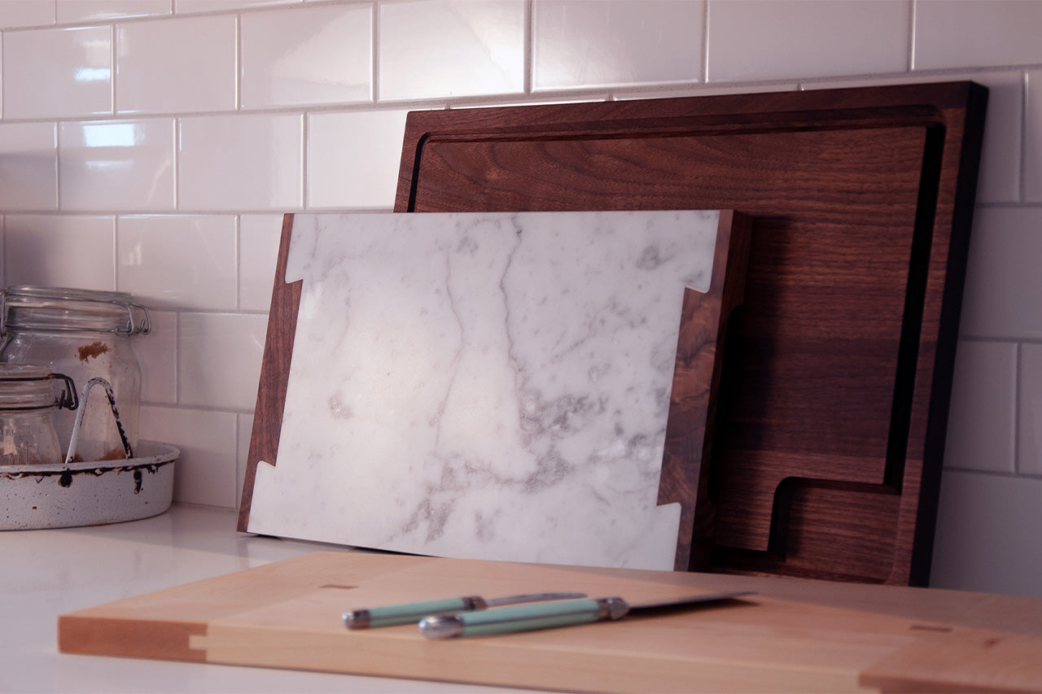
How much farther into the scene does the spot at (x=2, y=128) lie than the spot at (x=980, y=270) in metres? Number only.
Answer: 0.44
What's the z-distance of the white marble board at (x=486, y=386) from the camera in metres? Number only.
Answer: 1.33
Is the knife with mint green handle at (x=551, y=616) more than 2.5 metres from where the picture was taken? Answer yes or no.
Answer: no
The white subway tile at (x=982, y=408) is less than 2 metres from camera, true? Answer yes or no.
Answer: yes
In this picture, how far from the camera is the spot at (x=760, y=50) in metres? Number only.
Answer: 1.35
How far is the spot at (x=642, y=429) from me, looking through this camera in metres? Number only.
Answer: 1.26
